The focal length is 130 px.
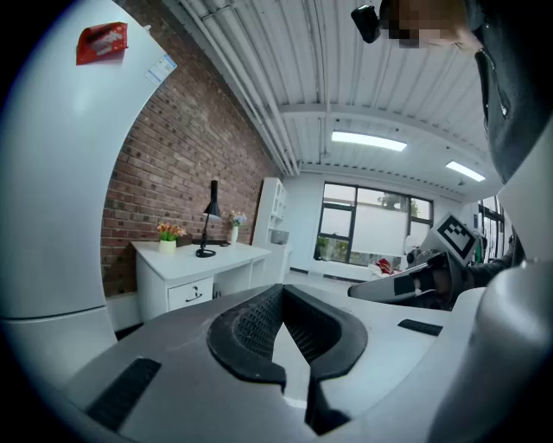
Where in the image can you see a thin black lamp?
[207,221]

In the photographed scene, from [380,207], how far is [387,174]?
0.905 m

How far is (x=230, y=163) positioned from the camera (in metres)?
1.488

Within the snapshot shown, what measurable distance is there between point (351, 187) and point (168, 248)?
3903 millimetres

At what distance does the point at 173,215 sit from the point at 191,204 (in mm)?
205

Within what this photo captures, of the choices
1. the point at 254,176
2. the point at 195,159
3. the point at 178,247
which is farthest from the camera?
the point at 254,176

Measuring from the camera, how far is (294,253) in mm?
3246

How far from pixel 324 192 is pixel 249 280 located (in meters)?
3.002

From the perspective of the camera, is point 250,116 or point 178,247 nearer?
point 178,247

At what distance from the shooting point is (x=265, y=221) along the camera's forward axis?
2.208m

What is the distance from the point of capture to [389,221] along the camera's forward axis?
116.35 inches

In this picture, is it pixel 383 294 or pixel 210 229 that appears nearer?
pixel 383 294

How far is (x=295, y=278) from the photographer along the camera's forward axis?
2675 millimetres

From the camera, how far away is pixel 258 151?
81.58 inches

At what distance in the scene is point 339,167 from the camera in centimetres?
312.9

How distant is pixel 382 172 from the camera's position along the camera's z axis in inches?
110.60

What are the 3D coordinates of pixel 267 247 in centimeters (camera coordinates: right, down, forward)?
(-20.5, 43.4, 214.7)

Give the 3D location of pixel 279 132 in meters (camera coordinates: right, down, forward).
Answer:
(-0.004, -1.529, 2.012)
